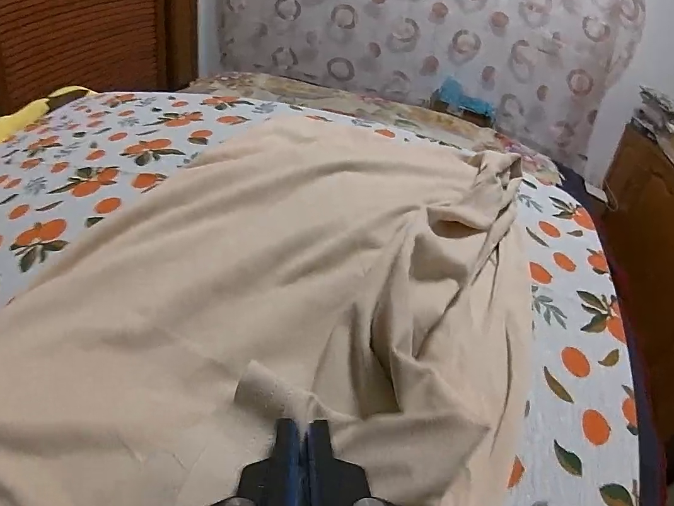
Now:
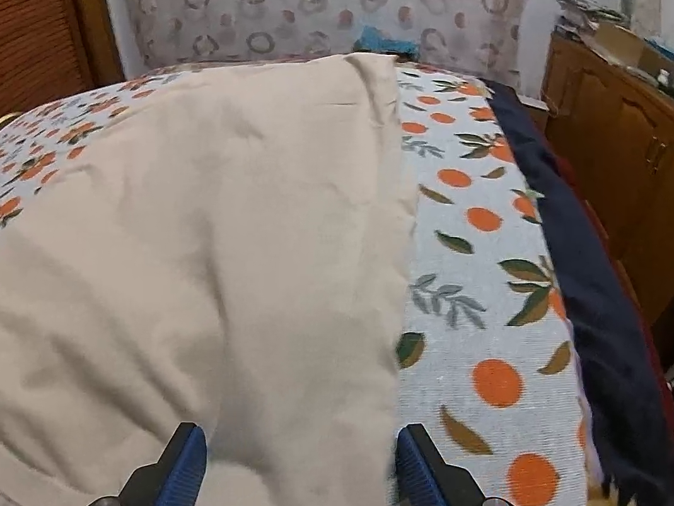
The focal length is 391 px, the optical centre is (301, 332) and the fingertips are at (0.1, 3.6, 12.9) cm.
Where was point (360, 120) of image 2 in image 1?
[491, 261]
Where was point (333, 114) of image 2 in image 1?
[459, 242]
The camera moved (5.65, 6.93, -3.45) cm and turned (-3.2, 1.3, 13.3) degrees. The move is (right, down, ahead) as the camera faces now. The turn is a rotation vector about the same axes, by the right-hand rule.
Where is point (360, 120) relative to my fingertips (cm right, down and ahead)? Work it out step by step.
Same point in image 1: (491, 261)
Lens distortion: too large to triangulate
Estimated depth ~ 23.4 cm
Right of the camera ~ 3.9 cm
Down from the camera ~ -14.3 cm
Offset = (right, down, depth) - fingertips = (3.9, -14.3, 23.4) - (0.1, 3.6, 12.9) = (3.8, -17.9, 10.5) cm
Would closing now pinch that exact spot? no
